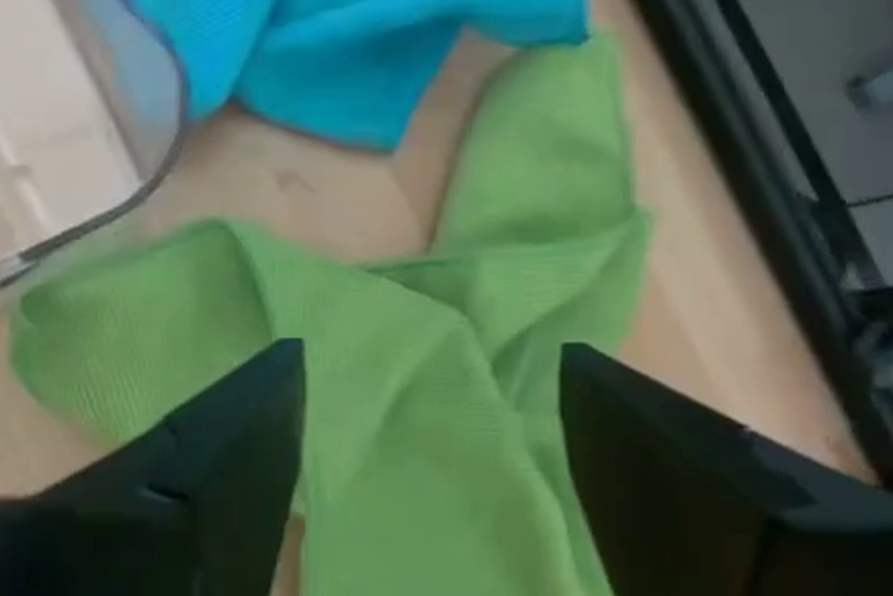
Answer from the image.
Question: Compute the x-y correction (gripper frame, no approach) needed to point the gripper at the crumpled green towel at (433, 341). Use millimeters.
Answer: 9 to the right, 53 down

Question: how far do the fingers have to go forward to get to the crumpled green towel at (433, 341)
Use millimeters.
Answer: 107

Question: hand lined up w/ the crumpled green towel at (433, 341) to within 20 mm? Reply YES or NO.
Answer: NO

